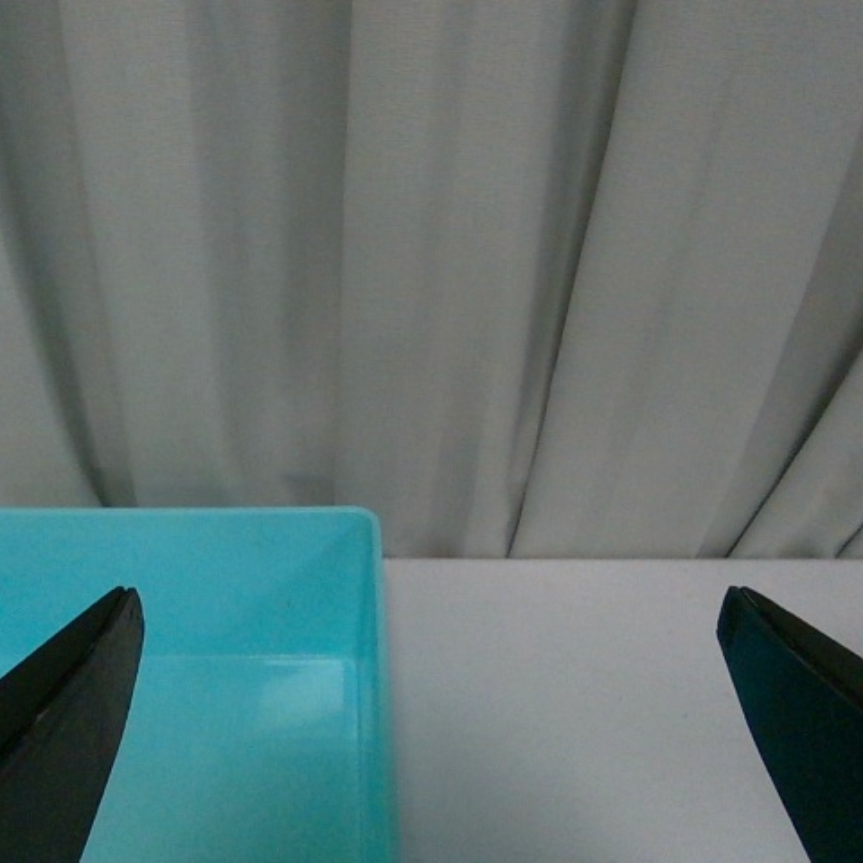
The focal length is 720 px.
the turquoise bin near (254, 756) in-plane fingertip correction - 0.061 m to the left and 0.256 m down.
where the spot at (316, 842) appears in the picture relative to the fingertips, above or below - Below.
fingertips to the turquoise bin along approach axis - 0.161 m.
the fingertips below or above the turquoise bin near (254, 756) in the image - Above.
